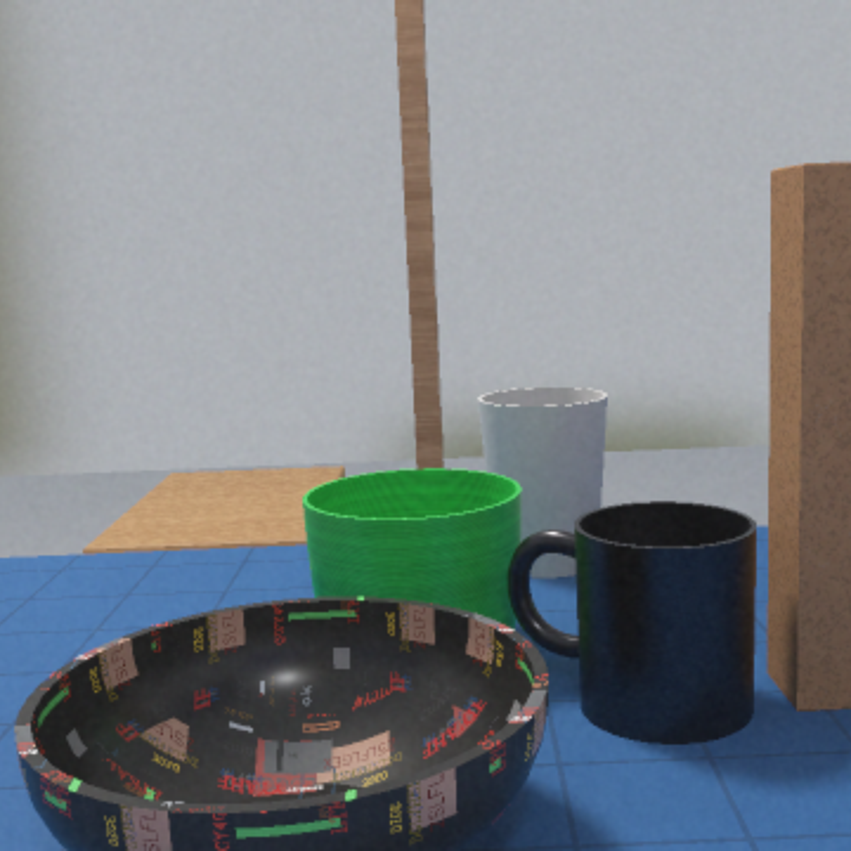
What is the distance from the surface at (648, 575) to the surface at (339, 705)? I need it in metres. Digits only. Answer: 0.13
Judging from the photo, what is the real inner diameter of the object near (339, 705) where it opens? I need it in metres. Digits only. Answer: 0.15
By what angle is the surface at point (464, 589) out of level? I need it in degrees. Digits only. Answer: 86
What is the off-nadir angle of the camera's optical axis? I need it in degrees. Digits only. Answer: 80
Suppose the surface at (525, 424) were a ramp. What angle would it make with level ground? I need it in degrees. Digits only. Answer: 86
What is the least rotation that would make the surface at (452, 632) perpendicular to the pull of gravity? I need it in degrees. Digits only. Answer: 85
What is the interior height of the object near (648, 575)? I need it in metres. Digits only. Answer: 0.07
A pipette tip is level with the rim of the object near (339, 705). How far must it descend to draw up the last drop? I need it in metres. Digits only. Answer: 0.05
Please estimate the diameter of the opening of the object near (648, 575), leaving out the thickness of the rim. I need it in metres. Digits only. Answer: 0.07
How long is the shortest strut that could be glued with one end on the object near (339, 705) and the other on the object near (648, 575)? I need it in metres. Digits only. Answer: 0.05
